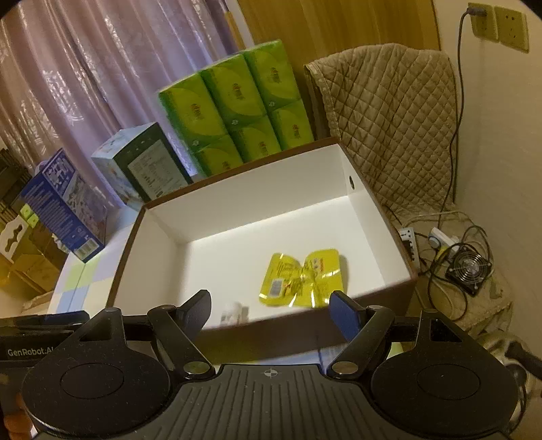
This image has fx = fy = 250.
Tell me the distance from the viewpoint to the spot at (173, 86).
about 346mm
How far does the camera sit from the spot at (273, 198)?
about 407mm
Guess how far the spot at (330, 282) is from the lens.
about 300mm
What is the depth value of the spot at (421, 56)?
about 418mm
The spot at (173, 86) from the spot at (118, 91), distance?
about 1142mm
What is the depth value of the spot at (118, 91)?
about 1065mm
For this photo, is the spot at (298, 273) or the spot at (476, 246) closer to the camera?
the spot at (298, 273)
